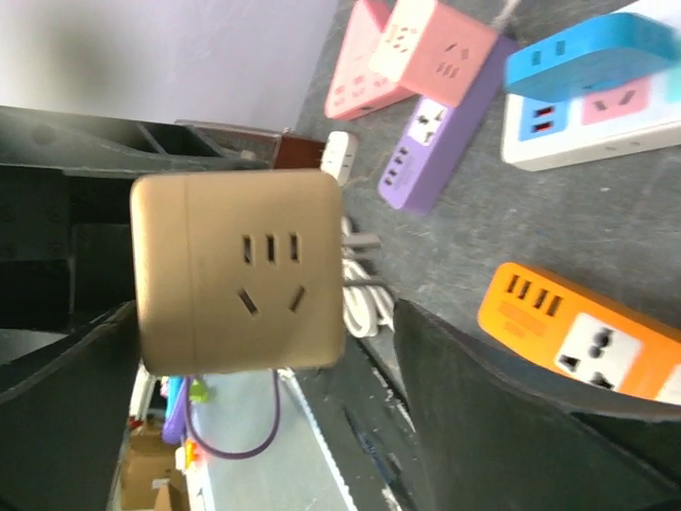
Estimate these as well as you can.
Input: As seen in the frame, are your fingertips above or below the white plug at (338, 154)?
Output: below
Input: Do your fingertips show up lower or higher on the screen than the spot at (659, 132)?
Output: lower
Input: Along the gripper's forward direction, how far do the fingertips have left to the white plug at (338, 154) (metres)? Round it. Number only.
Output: 0.37
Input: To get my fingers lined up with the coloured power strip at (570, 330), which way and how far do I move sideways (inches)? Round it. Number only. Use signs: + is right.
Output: 7
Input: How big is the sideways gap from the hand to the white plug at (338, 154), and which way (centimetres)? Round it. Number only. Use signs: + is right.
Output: 8
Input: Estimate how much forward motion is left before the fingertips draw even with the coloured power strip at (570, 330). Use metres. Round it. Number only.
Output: 0.05
